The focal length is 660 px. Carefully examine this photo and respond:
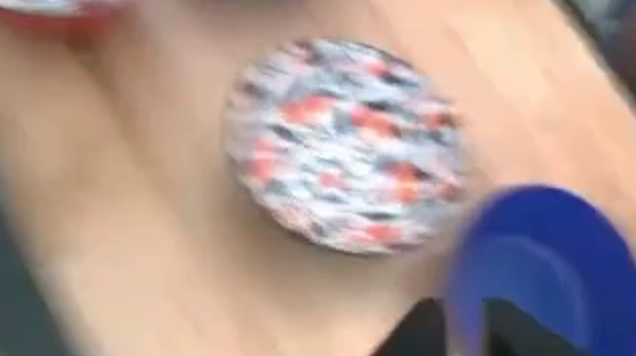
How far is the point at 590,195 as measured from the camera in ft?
1.350

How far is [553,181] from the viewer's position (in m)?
0.409

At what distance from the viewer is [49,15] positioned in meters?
0.322

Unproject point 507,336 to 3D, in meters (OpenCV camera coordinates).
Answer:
(0.025, 0.021, 0.084)

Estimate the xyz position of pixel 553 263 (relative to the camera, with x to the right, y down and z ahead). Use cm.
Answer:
(14.2, 5.2, 37.8)

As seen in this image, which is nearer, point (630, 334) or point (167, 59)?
point (630, 334)

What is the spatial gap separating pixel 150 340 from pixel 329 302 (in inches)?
3.45

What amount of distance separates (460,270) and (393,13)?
182 millimetres

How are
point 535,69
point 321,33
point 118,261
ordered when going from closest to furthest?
1. point 118,261
2. point 321,33
3. point 535,69

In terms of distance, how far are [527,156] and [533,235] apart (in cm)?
6.1

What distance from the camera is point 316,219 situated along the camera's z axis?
306 millimetres

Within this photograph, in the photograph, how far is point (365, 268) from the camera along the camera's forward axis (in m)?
0.352

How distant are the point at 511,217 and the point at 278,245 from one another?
13.3 cm

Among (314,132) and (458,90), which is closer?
(314,132)

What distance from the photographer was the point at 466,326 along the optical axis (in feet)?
1.146

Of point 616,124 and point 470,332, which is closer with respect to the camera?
point 470,332

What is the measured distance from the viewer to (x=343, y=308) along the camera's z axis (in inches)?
13.33

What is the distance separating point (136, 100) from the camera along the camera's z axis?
1.201 ft

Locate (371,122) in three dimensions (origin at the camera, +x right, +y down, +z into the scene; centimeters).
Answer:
(3.1, -3.1, 37.1)

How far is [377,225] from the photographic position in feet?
1.043

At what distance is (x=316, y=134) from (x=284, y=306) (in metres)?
0.098

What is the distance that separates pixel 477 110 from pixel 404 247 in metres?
0.155

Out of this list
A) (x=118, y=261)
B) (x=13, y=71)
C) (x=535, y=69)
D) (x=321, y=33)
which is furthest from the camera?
(x=535, y=69)
